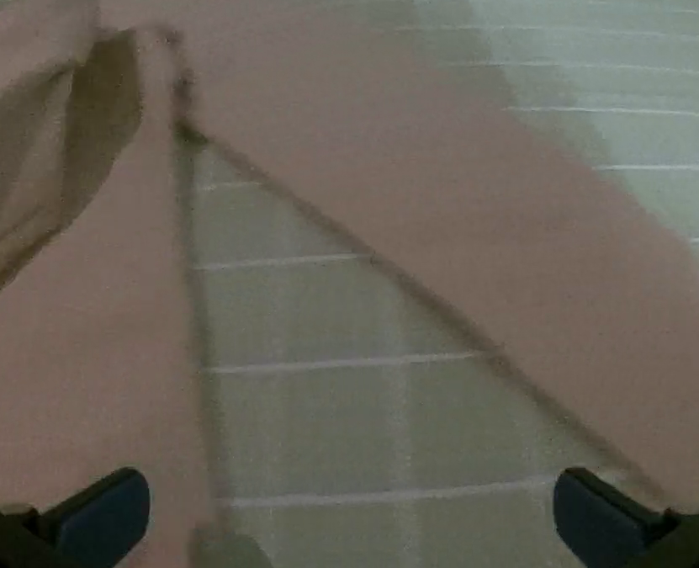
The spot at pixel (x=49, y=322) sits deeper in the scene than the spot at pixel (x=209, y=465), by 4 cm.
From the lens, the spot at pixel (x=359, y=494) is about 18 cm away.
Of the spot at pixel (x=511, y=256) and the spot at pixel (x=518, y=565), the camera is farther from the spot at pixel (x=511, y=256).
